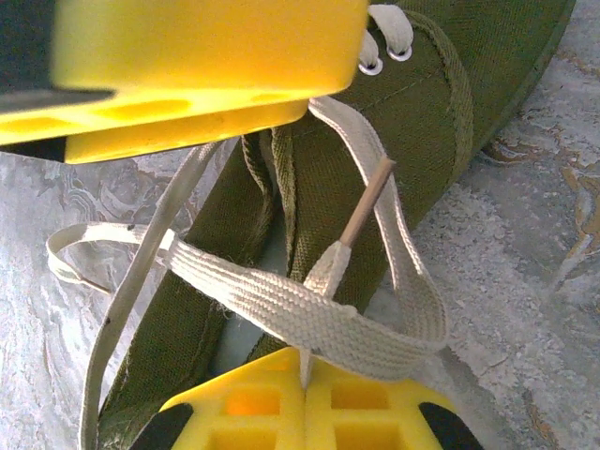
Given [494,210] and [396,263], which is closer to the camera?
[396,263]

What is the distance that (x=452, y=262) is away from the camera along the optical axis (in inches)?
5.45

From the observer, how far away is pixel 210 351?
130 mm

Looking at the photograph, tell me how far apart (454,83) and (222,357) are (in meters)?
0.120

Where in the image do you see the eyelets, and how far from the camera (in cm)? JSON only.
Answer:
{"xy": [403, 55], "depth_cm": 11.6}

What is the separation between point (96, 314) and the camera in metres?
0.202

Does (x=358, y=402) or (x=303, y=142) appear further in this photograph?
(x=303, y=142)

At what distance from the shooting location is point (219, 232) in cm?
14.0

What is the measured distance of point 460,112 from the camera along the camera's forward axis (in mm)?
111

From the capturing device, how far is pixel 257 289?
7.4 centimetres

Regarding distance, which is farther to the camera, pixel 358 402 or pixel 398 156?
pixel 398 156

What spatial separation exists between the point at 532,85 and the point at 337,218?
0.091 meters

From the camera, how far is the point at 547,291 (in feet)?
0.403

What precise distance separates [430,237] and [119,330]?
0.399 ft

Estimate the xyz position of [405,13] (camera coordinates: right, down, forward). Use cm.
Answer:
(3.5, -7.1, 12.1)

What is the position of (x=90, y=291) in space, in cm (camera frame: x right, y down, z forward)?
(-12.2, 3.8, 21.1)

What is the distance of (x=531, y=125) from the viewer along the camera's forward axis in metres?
0.146

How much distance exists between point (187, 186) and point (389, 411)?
0.123 metres
